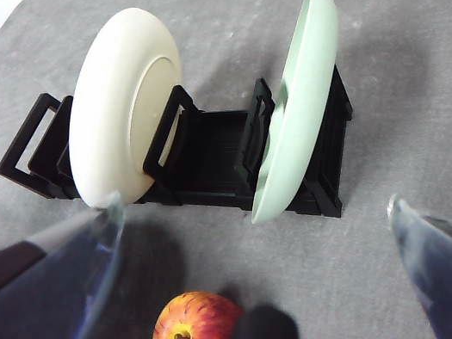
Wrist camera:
Tell me if the tool tip is pointed at the cream-white plate at pixel (x=123, y=128) with no more than 50 mm of miss. Answer: no
From the fingertips, how far forward (along the gripper axis) is the cream-white plate at pixel (x=123, y=128)? Roughly is fine. Answer: Around 183 mm to go.
